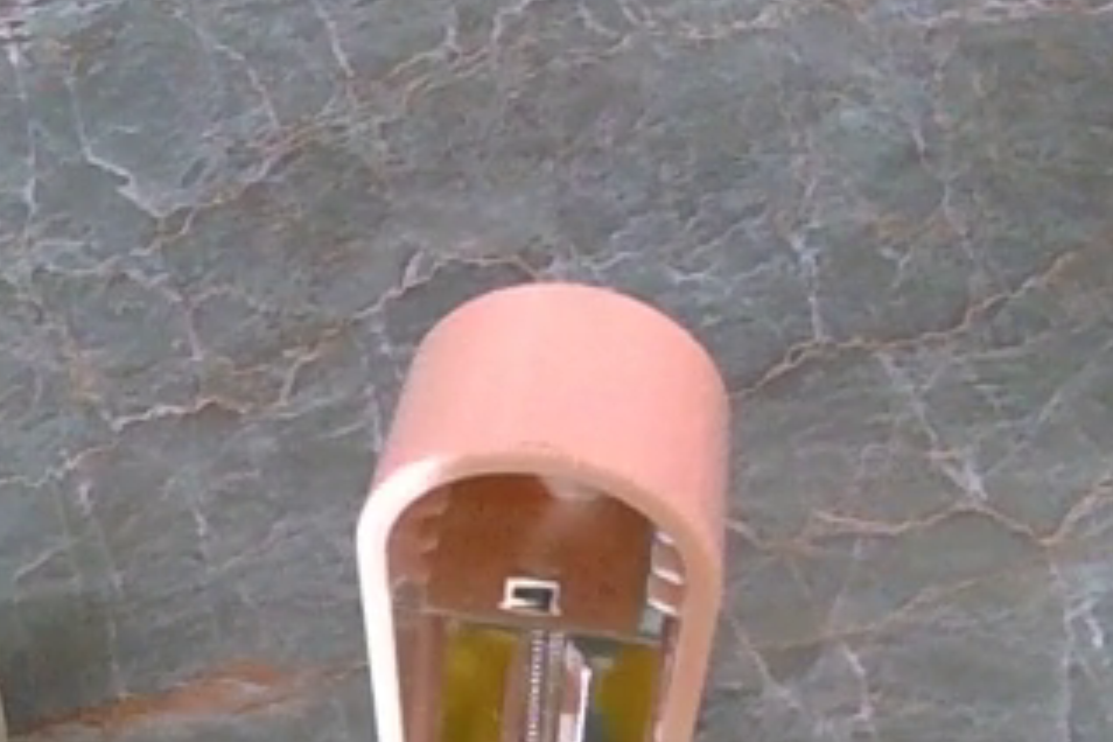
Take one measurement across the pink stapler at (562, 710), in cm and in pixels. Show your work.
Physical size ≈ 2.2 cm
Edge pixels: (377, 705), (699, 715)
Size in pixels = √((699 − 377)² + (715 − 705)²) = 322 px
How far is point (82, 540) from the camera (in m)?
0.151
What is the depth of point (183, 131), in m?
0.159
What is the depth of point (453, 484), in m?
0.085
